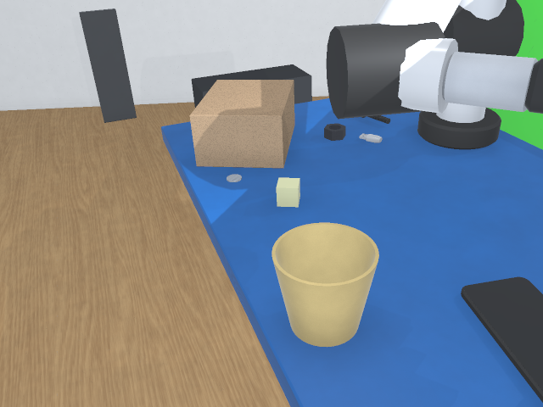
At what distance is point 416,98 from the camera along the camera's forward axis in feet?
1.645

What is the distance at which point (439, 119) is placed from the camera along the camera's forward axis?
788mm

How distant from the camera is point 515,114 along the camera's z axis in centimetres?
107.3

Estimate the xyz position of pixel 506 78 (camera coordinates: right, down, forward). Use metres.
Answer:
(0.218, -0.116, 0.459)

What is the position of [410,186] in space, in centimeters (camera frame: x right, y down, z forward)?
(18.9, -2.4, 67.7)

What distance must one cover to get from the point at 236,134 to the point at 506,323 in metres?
0.437

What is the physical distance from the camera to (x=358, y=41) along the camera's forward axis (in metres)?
0.494

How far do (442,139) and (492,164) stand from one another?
0.087 meters

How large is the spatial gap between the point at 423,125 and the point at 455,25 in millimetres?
163

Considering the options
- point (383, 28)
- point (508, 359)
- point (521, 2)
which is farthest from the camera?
point (521, 2)

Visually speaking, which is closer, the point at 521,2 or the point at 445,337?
the point at 445,337

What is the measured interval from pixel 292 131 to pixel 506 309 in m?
0.484

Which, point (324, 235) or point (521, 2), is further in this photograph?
point (521, 2)

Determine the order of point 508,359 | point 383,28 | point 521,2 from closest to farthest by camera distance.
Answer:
point 508,359, point 383,28, point 521,2

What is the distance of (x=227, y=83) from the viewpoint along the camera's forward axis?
2.757 ft

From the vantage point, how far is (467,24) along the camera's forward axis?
68.7 centimetres

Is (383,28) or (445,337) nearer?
(445,337)

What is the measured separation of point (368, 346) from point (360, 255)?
7.9 cm

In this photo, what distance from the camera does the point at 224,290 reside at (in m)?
1.837

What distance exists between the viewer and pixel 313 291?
15.39 inches

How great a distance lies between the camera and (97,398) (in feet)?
4.772

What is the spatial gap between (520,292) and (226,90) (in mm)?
531

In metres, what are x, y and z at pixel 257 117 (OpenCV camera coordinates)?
(-0.020, -0.121, 0.705)
